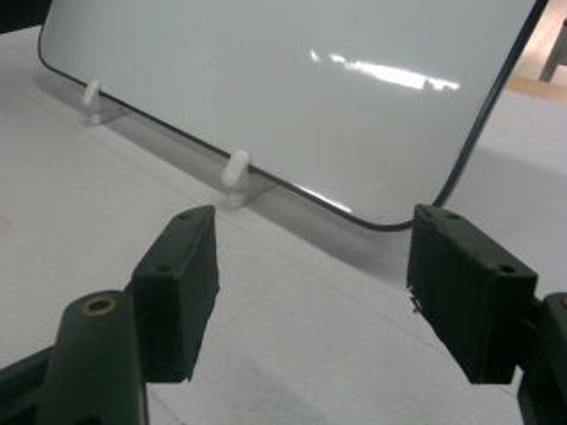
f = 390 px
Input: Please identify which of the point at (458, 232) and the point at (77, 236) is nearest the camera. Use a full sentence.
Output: When the point at (458, 232) and the point at (77, 236) are compared by distance to the camera, the closer is the point at (458, 232).
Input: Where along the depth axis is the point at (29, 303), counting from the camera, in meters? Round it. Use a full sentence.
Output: The photo places the point at (29, 303) at a depth of 0.19 meters.
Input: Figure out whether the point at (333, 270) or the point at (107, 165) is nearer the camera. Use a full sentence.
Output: Between the point at (107, 165) and the point at (333, 270), the one closer to the camera is the point at (333, 270).
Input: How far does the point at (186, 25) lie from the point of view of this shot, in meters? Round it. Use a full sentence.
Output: The camera's distance to the point at (186, 25) comes out to 0.27 meters.
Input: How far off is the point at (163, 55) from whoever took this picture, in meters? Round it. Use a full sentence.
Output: From the lens, the point at (163, 55) is about 0.28 meters away.
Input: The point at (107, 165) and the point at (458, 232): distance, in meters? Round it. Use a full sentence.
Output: The point at (458, 232) lies at a distance from the point at (107, 165) of about 0.26 meters.
